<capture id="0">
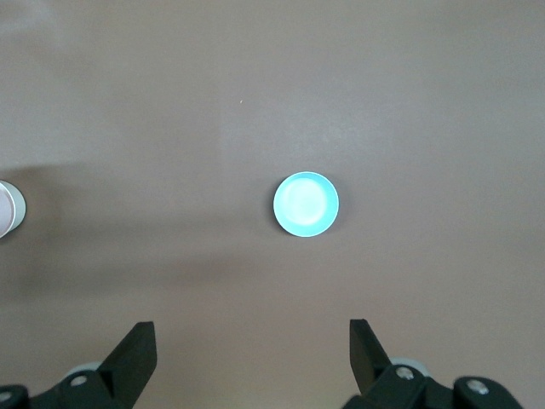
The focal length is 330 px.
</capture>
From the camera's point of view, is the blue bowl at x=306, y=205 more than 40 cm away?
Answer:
Yep
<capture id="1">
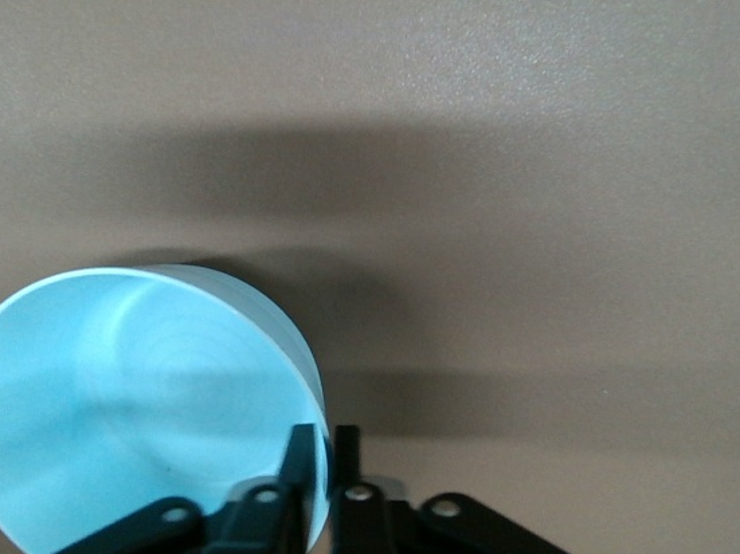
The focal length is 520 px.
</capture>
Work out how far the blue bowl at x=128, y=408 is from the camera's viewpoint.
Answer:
Around 20.3 cm
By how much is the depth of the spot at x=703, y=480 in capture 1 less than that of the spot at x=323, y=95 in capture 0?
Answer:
43.1 cm
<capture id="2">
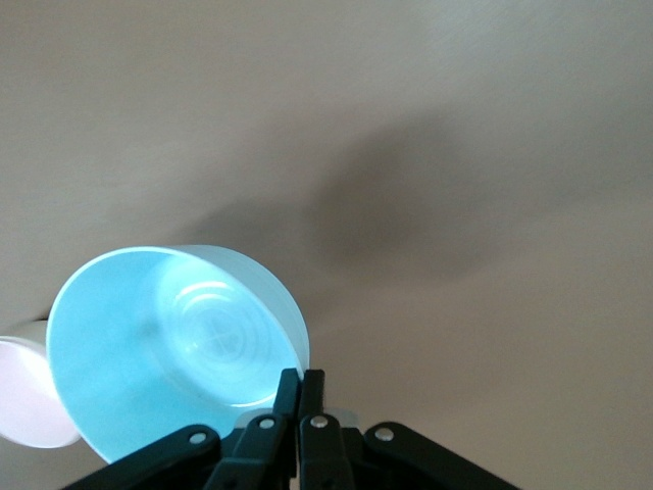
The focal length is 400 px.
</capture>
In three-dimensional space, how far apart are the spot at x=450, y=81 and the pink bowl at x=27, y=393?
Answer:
Around 42.6 cm
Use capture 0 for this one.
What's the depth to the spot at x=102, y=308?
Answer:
Around 66.5 cm
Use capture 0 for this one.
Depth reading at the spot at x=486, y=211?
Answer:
Around 66.3 cm
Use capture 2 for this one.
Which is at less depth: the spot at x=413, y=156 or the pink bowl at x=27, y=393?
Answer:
The spot at x=413, y=156
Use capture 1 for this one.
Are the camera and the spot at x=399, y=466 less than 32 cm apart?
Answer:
Yep
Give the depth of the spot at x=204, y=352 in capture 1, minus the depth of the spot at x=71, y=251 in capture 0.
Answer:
-45.4 cm
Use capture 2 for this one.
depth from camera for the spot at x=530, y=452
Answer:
Around 34.7 cm
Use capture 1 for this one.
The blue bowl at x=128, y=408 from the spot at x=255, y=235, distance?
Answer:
Around 8.9 cm
